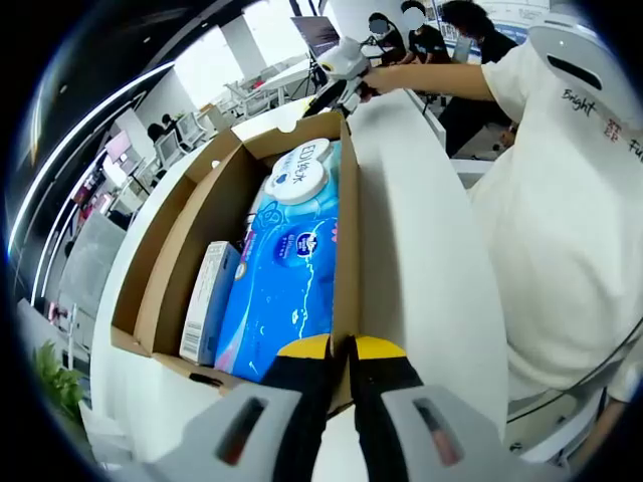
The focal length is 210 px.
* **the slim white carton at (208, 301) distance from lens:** 5.8 inches.
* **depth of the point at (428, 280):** 7.0 inches.
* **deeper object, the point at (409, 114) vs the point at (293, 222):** The point at (409, 114).
